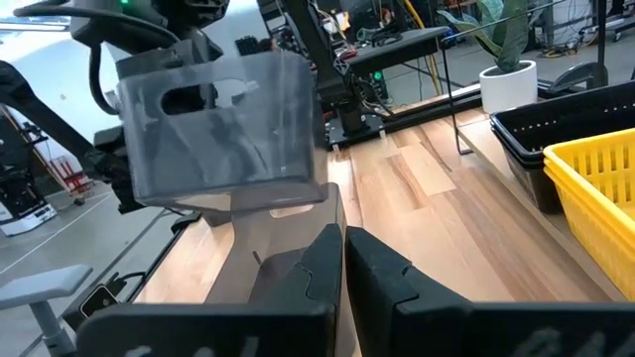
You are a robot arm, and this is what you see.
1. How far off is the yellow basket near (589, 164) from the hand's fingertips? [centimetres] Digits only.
22.4
